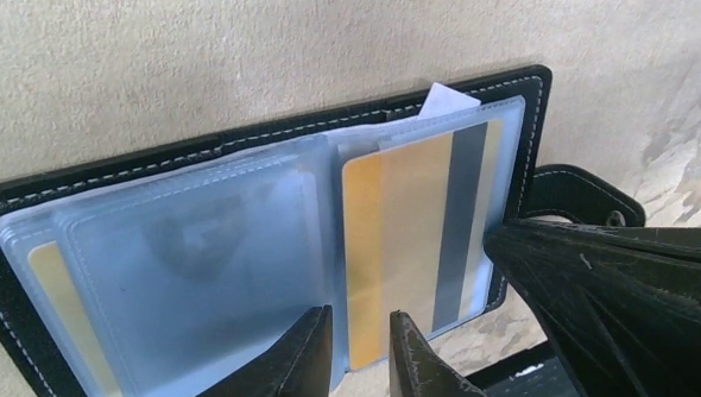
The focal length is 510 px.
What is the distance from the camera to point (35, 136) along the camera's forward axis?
108mm

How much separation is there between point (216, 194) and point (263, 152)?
0.60 inches

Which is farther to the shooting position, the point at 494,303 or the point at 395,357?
the point at 494,303

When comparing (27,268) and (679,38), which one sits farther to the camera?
(679,38)

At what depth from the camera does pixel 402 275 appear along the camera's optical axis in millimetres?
165

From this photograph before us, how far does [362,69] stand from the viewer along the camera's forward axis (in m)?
0.13

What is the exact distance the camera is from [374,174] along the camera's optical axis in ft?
0.46

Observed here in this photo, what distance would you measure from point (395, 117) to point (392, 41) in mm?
19

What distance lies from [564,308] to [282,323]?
0.288 ft

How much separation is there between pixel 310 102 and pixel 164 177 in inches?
1.55

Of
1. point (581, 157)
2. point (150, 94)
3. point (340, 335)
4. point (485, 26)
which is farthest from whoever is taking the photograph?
point (581, 157)

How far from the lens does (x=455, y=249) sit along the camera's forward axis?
6.76 inches

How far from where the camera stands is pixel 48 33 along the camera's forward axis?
0.10m

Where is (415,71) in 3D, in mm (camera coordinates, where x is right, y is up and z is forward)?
(18, 34, 139)

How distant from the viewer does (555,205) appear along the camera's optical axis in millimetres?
184

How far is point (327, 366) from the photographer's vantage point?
5.07 inches

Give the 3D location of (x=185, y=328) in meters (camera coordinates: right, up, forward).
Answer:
(-0.042, -0.033, 0.130)

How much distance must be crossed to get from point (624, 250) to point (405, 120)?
72mm

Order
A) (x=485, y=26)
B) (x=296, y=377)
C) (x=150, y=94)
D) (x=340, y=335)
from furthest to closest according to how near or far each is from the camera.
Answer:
(x=340, y=335), (x=485, y=26), (x=150, y=94), (x=296, y=377)

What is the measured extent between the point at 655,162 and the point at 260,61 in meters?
0.18

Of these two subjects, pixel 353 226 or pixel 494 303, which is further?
pixel 494 303

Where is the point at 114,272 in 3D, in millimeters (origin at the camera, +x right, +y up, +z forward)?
(-52, -17, 115)

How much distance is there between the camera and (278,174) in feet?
0.41
